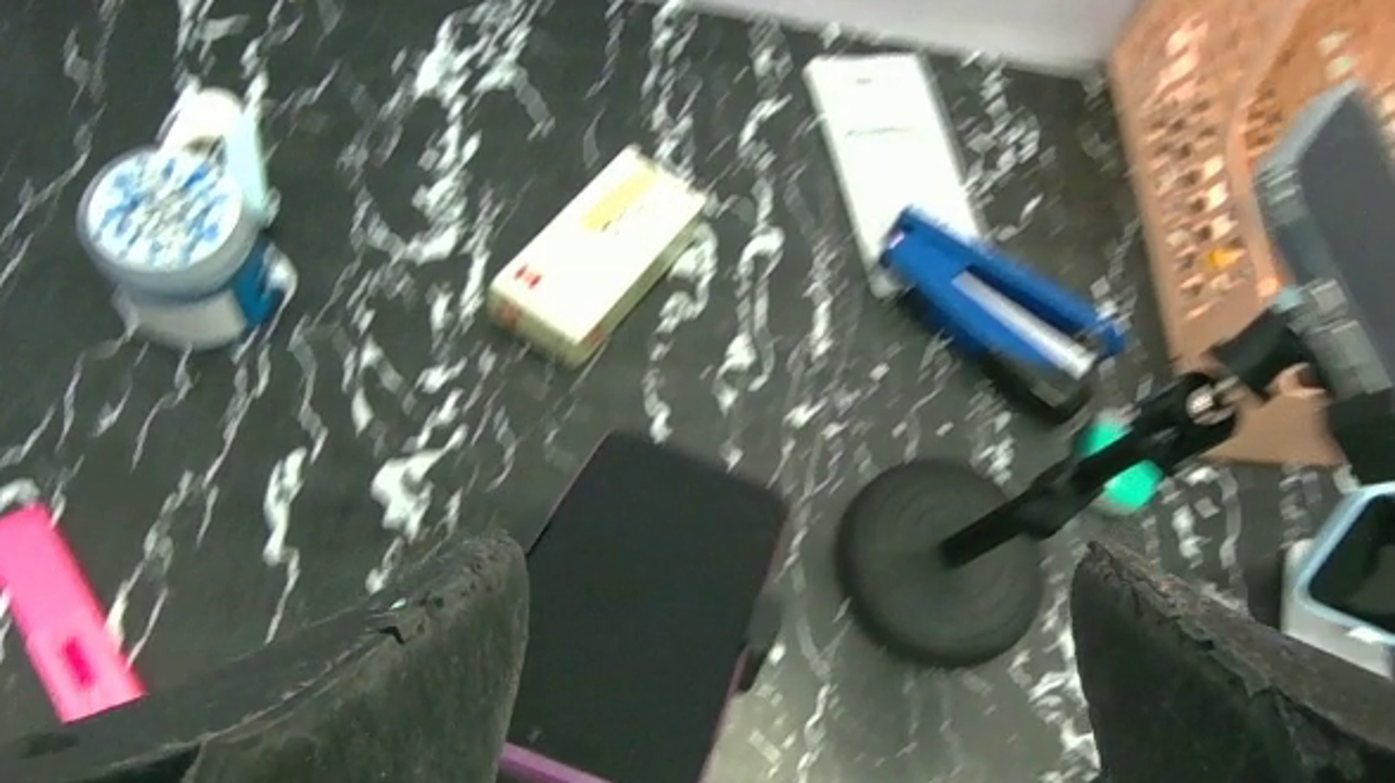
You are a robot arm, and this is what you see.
Input: Going by the photo, to move the blue stapler to where the phone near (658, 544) is, would you go right or left?
Output: left
Input: Quick one: is the phone closer to the lens than the blue stapler, or farther?
Output: closer
Input: Is the width of the blue stapler small enough for fingers that open to 8 centimeters? Yes or no?
Output: Yes.
Input: To place the phone at the blue stapler, would a person move it down or up in the picture?
Output: up
